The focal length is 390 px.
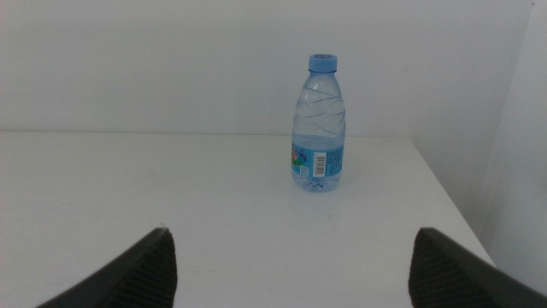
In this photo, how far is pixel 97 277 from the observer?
0.087 meters

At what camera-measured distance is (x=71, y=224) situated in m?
0.422

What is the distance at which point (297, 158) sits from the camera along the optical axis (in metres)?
0.464

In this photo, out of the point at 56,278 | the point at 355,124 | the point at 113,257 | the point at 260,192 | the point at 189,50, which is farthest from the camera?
the point at 355,124

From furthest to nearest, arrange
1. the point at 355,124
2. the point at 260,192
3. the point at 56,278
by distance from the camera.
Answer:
the point at 355,124
the point at 260,192
the point at 56,278

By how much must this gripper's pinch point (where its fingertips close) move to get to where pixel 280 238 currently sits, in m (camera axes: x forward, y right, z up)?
(0.287, 0.006, -0.054)

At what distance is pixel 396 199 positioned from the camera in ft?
1.565

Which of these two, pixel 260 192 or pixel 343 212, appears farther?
pixel 260 192

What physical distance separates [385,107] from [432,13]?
150mm

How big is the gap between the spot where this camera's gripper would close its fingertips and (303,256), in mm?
272

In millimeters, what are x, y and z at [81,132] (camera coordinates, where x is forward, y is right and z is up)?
(650, -312, 40)

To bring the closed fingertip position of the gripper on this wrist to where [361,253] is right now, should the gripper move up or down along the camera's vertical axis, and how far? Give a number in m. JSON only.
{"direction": "down", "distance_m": 0.065}

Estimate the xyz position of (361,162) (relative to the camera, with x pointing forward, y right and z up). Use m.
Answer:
(0.566, 0.138, -0.009)

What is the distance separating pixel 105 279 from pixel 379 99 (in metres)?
0.582

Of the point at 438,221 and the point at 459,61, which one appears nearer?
the point at 438,221

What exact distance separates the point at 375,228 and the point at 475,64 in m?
0.333

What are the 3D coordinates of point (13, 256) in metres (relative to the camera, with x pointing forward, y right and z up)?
(0.374, -0.246, -0.097)

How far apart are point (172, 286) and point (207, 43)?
20.03 inches

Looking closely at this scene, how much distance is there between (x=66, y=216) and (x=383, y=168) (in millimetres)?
410

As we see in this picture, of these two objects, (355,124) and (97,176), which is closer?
(97,176)

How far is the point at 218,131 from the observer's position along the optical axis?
2.122ft

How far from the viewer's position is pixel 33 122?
0.648 meters

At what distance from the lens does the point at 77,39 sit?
1.900ft

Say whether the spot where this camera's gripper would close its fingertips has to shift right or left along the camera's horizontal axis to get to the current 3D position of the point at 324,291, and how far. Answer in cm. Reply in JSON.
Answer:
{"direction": "right", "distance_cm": 4.2}

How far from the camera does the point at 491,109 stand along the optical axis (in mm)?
617

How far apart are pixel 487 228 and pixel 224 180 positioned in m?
0.463

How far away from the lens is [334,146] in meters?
0.454
